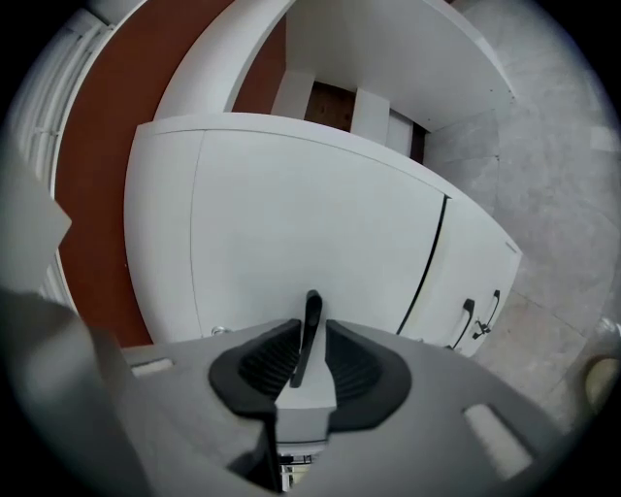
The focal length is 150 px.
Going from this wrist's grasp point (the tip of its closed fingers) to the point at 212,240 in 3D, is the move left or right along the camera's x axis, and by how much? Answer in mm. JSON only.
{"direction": "left", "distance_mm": 54}

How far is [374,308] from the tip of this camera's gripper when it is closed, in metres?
0.06

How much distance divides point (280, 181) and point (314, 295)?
74 millimetres

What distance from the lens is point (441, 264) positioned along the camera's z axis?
11.3 cm

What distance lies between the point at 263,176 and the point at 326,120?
0.71 meters

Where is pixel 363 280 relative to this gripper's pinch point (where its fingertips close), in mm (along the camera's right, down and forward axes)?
(45, -29, -6)

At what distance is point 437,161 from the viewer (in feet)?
1.66

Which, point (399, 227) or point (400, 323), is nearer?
point (399, 227)

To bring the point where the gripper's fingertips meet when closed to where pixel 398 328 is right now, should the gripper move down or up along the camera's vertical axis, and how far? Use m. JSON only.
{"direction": "down", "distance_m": 0.027}

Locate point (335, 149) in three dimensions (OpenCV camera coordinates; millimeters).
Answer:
(15, -60, 80)

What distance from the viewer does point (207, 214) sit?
7.8 centimetres

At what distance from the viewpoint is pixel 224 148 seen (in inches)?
2.79

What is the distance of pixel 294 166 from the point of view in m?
0.08

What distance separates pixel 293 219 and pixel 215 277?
64 mm

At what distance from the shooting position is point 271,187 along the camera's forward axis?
3.16 inches

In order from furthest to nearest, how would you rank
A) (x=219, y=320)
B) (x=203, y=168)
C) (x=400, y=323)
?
(x=400, y=323)
(x=219, y=320)
(x=203, y=168)

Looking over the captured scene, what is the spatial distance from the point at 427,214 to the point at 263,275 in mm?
132

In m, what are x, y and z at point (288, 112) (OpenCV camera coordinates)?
(-0.082, -0.504, 0.430)

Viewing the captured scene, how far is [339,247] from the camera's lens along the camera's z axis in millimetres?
93

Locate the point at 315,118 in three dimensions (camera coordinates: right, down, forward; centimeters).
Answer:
(2.3, -57.6, 53.6)

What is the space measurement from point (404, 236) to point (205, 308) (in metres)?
0.16

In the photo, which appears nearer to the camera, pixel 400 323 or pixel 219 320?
pixel 219 320

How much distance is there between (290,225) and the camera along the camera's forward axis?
0.09 meters

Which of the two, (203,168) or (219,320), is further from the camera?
(219,320)

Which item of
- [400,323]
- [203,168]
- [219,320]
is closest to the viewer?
[203,168]

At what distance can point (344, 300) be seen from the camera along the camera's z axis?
10.2 centimetres

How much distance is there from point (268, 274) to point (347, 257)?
53 mm
